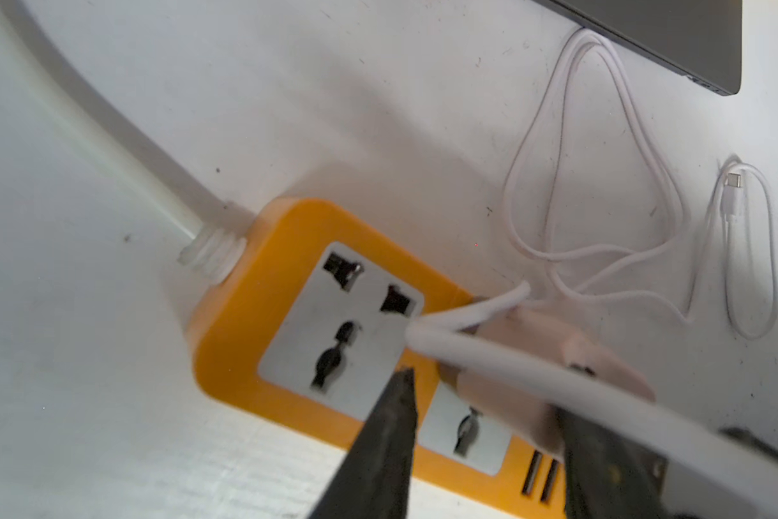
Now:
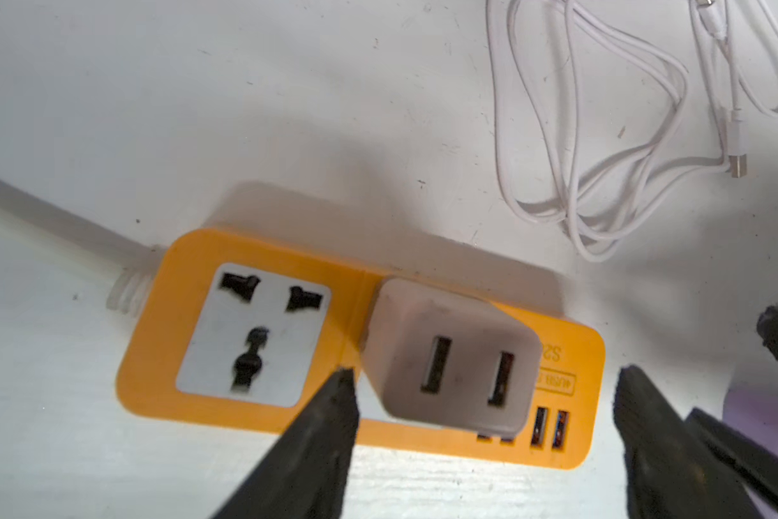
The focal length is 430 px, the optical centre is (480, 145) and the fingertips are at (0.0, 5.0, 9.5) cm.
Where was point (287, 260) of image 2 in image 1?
[392, 255]
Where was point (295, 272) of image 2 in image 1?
[397, 269]
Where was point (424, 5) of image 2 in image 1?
[523, 41]
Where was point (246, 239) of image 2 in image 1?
[361, 222]
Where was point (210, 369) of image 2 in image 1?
[296, 358]
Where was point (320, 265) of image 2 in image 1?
[421, 269]
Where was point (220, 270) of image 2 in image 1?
[329, 249]
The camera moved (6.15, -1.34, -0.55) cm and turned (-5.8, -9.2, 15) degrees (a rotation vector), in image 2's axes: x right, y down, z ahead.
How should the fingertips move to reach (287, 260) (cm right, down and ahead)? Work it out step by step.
Match in image 1: (392, 255)
Lens distortion: small
Without the rotation = (392, 255) rotated by (5.8, 9.2, -15) degrees = (487, 218)
Parallax in x = 487 − 287 = 200 px
Pixels from centre = 487 − 480 = 7 px
Depth = (focal length × move right − pixels from centre × move ahead) ÷ parallax = (430 × 6.15 − 7 × (-0.55)) ÷ 200 = (2644.5 − (-3.85)) ÷ 200 = 2648.35 ÷ 200 = 13.2 cm
Right of the camera ≈ -5.9 cm
Down from the camera ≈ 3.3 cm
Offset = (right, down, depth) − fingertips = (-5.9, 3.3, 13.2) − (0.0, 5.0, 9.5) = (-5.9, -1.7, 3.7) cm
Between the fingers? no
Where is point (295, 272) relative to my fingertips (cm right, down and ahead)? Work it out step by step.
Match in image 1: (397, 269)
Lens distortion: small
Without the rotation = (397, 269) rotated by (5.8, 9.2, -15) degrees = (495, 230)
Parallax in x = 495 − 295 = 200 px
Pixels from centre = 495 − 480 = 15 px
Depth = (focal length × move right − pixels from centre × move ahead) ÷ parallax = (430 × 6.15 − 15 × (-0.55)) ÷ 200 = (2644.5 − (-8.25)) ÷ 200 = 2652.75 ÷ 200 = 13.3 cm
Right of the camera ≈ -5.7 cm
Down from the camera ≈ 3.7 cm
Offset = (right, down, depth) − fingertips = (-5.7, 3.7, 13.3) − (0.0, 5.0, 9.5) = (-5.7, -1.3, 3.8) cm
Between the fingers? no
